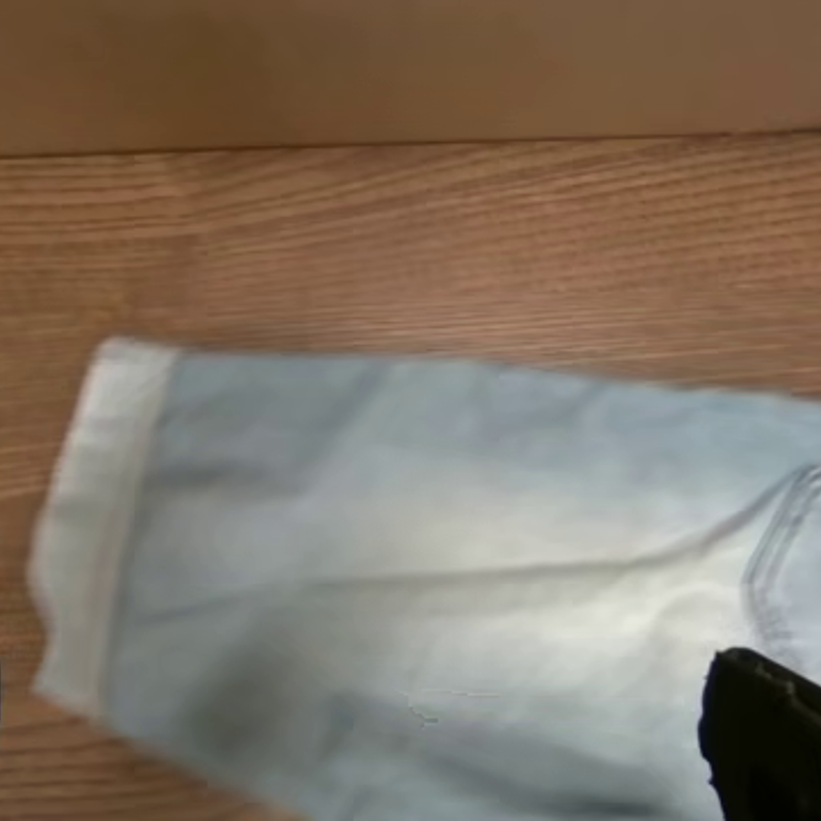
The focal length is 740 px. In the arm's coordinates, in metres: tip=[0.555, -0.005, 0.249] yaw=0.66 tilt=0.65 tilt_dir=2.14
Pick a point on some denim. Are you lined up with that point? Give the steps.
Denim: at (402, 568)
Going straight down, the gripper lands at: (316, 589)
Gap right in the picture ≈ 0.039 m
Gap up in the picture ≈ 0.010 m
Picture right, in the arm's axes = (cos(yaw), sin(yaw)) = (cos(0.66), sin(0.66)) = (0.790, 0.613)
Picture up, in the arm's axes = (-sin(yaw), cos(yaw)) = (-0.613, 0.790)
Move = gap right * picture right + gap up * picture up = 0.039 * (0.790, 0.613) + 0.010 * (-0.613, 0.790) = (0.025, 0.032) m
Target = tip + move = (0.555, -0.005) + (0.025, 0.032) = (0.580, 0.027) m
Length of the move = sqrt(0.025^2 + 0.032^2) = 0.041 m
Lined up (within 0.02 m)? 0.041 >= 0.02, so no
